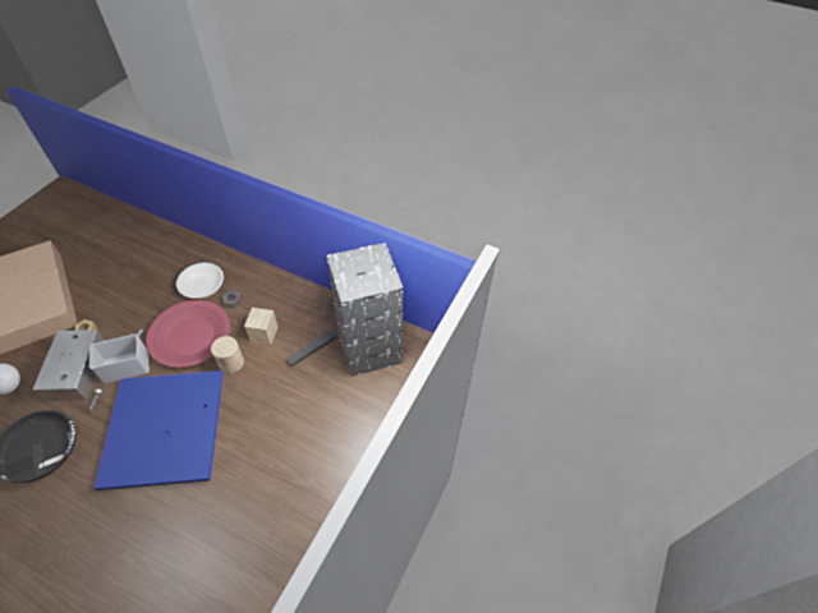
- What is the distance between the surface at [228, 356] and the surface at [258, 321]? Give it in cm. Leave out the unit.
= 9.2
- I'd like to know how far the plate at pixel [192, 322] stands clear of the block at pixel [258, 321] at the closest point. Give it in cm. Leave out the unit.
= 4.1
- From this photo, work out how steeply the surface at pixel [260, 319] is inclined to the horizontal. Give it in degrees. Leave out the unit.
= 1
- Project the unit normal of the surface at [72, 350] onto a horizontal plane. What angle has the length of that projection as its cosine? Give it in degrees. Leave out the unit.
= 88
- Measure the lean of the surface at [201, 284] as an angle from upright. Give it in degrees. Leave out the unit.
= 88
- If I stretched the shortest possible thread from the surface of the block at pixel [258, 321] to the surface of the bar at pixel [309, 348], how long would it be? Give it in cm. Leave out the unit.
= 5.3
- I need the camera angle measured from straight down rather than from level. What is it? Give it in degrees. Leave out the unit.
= 37
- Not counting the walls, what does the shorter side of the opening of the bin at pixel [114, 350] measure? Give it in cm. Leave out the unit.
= 5.1
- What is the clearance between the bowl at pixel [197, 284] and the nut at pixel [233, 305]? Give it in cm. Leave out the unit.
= 1.9
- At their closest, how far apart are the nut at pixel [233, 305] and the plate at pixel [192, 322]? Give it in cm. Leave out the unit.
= 1.2
